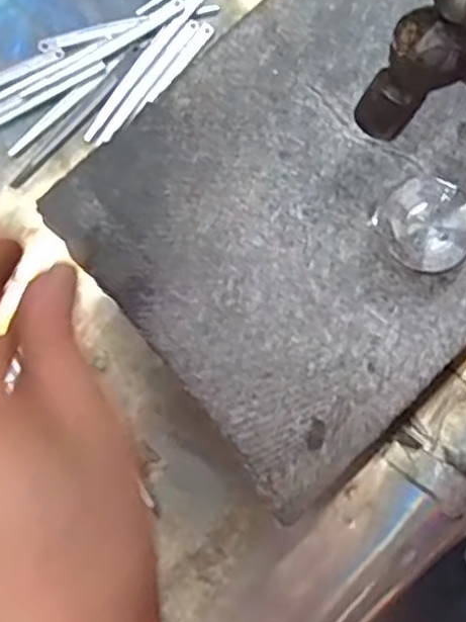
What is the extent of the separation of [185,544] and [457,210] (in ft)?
0.611

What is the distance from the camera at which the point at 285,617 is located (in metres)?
0.338

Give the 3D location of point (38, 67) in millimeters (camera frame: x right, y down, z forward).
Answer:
(-94, -117, 338)

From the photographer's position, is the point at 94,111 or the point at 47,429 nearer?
the point at 47,429

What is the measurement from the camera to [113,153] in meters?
0.285

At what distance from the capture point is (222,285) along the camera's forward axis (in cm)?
28.5

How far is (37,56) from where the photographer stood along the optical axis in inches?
13.33

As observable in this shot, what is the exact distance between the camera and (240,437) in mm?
286

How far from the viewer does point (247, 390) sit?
11.25 inches

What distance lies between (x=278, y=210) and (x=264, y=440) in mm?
85

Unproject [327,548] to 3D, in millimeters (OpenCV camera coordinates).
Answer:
(40, 95, 336)

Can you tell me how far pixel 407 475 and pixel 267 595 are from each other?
7.6 centimetres

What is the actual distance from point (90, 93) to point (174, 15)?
5.6cm

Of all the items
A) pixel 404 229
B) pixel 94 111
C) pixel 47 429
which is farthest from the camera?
pixel 94 111

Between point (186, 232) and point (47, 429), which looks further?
point (186, 232)

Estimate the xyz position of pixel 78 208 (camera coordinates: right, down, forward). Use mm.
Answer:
(-61, -41, 286)

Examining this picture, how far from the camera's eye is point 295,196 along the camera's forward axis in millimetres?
284

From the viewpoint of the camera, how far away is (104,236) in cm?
28.6

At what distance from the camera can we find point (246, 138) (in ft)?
0.932

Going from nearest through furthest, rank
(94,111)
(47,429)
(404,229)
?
(47,429) < (404,229) < (94,111)

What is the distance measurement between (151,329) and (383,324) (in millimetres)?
88

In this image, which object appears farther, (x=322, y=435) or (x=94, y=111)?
(x=94, y=111)

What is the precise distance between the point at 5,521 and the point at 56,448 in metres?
0.019
